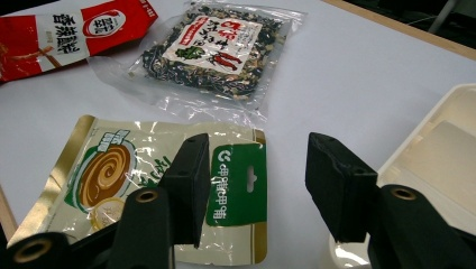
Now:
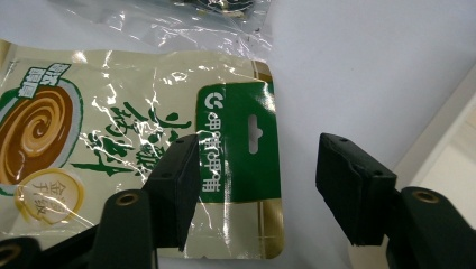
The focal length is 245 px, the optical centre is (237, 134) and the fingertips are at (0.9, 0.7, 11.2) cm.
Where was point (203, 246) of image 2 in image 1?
[212, 256]
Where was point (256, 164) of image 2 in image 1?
[251, 199]
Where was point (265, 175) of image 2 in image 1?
[257, 206]
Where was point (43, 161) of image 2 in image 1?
[110, 193]
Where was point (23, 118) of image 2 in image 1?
[99, 164]
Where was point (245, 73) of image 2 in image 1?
[247, 137]
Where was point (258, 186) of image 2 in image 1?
[252, 214]
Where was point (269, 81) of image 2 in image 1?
[264, 143]
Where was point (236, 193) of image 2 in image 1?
[236, 219]
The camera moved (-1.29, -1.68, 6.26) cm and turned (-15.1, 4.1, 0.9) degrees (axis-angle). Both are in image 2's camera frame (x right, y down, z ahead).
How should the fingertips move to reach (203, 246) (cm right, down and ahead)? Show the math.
Match in image 1: (212, 256)
Lens distortion: small
Without the rotation = (212, 256) rotated by (15.1, -4.1, -0.9) degrees = (198, 184)
Parallax in y = 184 - 246 = -62 px
Pixels from centre = 184 - 134 = 50 px
Depth = (focal length * move down - pixels from centre * move ahead) / parallax = (245 * (-1.68) - 50 * 6.26) / (-62) = (-411.6 - 313) / (-62) = -724.6 / (-62) = 11.7 cm
Right of the camera = (x - centre x) * depth / focal length = (203 - 237) * 11.7 / 245 = -1.6 cm
Down from the camera = (y - centre y) * depth / focal length = (246 - 134) * 11.7 / 245 = 5.3 cm
Offset = (right, down, depth) - fingertips = (-1.6, 5.3, 11.7) - (0.9, 0.7, 11.2) = (-2.5, 4.6, 0.5) cm
Would closing now pinch that exact spot? no
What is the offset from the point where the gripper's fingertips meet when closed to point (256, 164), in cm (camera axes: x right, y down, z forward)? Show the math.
Match in image 1: (251, 199)
Lens distortion: small
Without the rotation = (251, 199) rotated by (15.1, -4.1, -0.9) degrees = (234, 133)
Parallax in y = 133 - 164 = -31 px
Pixels from centre = 133 - 134 = -1 px
Depth = (focal length * move down - pixels from centre * move ahead) / parallax = (245 * (-1.68) - (-1) * 6.26) / (-31) = (-411.6 - (-6.26)) / (-31) = -405.34 / (-31) = 13.1 cm
Right of the camera = (x - centre x) * depth / focal length = (256 - 237) * 13.1 / 245 = 1.0 cm
Down from the camera = (y - centre y) * depth / focal length = (164 - 134) * 13.1 / 245 = 1.6 cm
Offset = (right, down, depth) - fingertips = (1.0, 1.6, 13.1) - (0.9, 0.7, 11.2) = (0.1, 0.9, 1.9) cm
Would closing now pinch that exact spot? maybe
